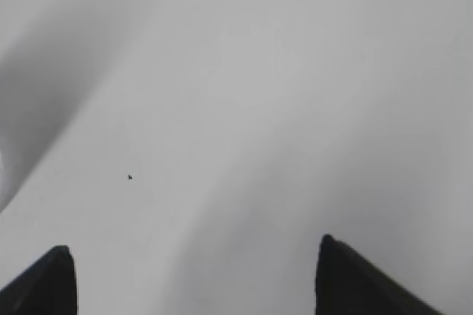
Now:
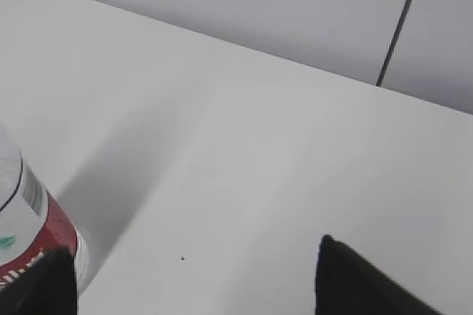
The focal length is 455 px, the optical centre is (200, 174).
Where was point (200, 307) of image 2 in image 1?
[146, 237]
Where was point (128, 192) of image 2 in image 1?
[60, 93]
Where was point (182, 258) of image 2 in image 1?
[129, 177]
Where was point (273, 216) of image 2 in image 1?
[245, 125]
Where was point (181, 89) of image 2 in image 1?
out of view
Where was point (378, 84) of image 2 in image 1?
out of view
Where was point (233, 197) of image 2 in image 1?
[195, 102]
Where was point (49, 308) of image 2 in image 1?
on the gripper
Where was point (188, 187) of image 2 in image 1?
[138, 88]
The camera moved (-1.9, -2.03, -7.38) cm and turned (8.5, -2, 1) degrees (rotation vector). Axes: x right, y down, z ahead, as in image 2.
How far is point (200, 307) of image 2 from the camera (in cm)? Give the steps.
In image 1: (146, 237)
Lens distortion: small
With the camera's turn undone = (146, 237) rotated by (-8.5, 2, -1) degrees = (162, 308)
Shift in x = 162 - 200 = -38 px
Pixels from centre = 162 - 200 = -38 px
Depth = (focal length * move right - pixels from centre * move ahead) / shift = (455 * (-1.9) - (-38) * (-7.38)) / (-38) = (-864.5 - 280.44) / (-38) = -1144.94 / (-38) = 30.1 cm
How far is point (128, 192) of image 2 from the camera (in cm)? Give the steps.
In image 1: (60, 93)
Lens distortion: small
With the camera's turn undone = (60, 93) rotated by (-8.5, 2, -1) degrees = (78, 164)
Shift in x = 78 - 128 = -50 px
Pixels from centre = 78 - 200 = -122 px
Depth = (focal length * move right - pixels from centre * move ahead) / shift = (455 * (-1.9) - (-122) * (-7.38)) / (-50) = (-864.5 - 900.36) / (-50) = -1764.86 / (-50) = 35.3 cm
